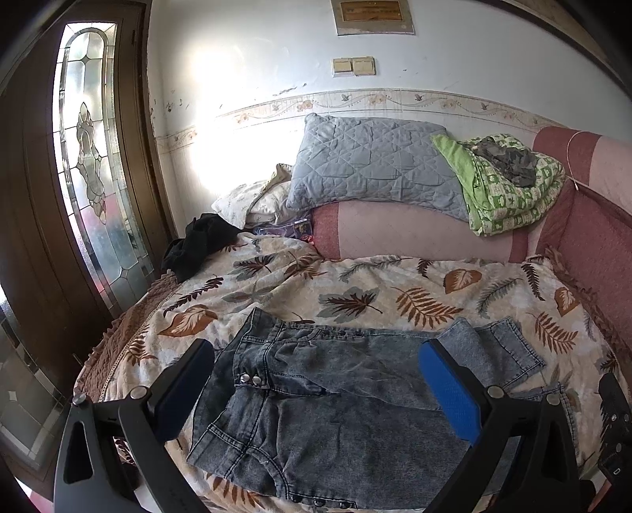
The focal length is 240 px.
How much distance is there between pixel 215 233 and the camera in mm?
830

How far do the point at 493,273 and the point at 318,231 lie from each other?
597 millimetres

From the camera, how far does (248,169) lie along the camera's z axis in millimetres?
1031

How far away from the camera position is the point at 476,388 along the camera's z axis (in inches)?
2.64

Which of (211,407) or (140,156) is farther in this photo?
(140,156)

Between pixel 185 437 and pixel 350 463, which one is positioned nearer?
pixel 350 463

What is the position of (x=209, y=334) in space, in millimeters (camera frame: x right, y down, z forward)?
(-241, 143, 500)

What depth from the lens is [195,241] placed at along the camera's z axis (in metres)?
0.78

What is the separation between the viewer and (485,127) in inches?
27.18

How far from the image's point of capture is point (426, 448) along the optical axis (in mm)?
243

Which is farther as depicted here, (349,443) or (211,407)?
(211,407)

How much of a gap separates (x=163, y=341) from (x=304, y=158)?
2.281 ft

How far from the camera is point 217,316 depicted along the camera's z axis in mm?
551

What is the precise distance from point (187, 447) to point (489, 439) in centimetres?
41.2

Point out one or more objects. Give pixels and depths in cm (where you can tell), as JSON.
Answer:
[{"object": "glass door", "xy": [91, 157]}, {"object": "black garment", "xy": [197, 245], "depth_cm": 77.6}, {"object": "pink bolster", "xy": [418, 233], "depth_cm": 71.7}, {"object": "green folded quilt", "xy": [509, 189], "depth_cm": 50.9}, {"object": "grey quilted pillow", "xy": [367, 161], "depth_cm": 69.4}, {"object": "leaf-print bedspread", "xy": [355, 292], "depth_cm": 61.3}]

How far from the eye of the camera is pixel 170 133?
99.6 centimetres

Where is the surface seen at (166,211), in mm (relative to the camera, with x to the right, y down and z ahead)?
(-815, -329, 1120)

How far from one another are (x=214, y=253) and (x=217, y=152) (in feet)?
1.83
